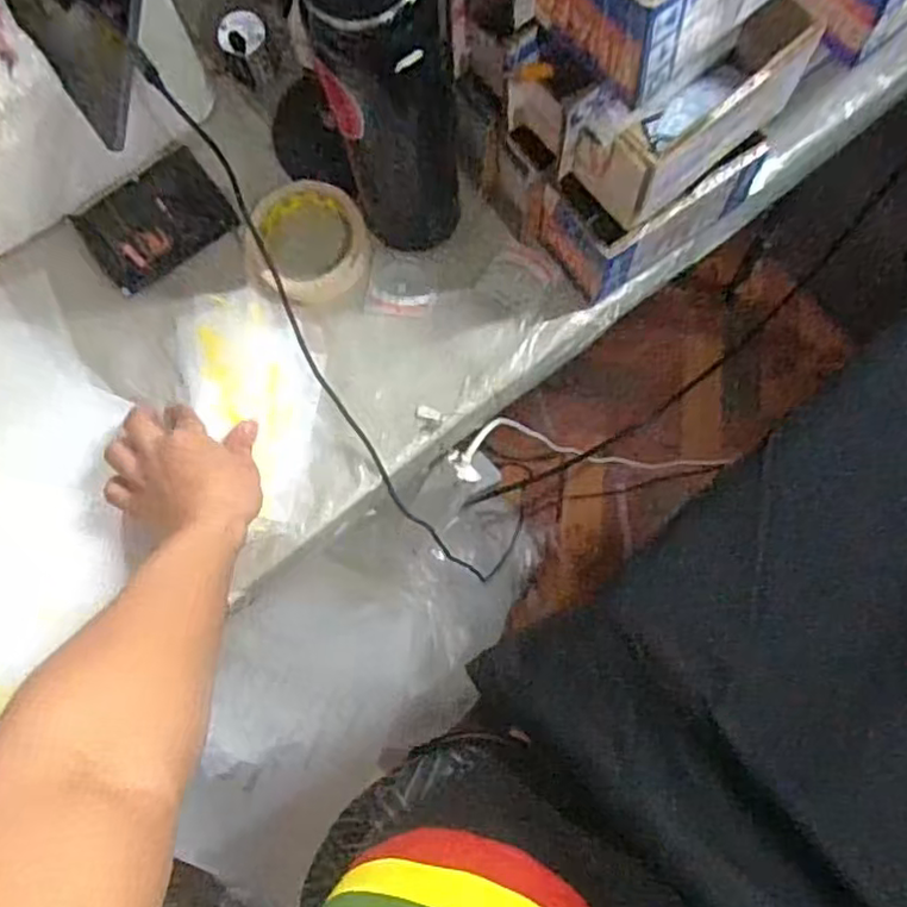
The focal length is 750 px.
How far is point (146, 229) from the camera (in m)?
0.621
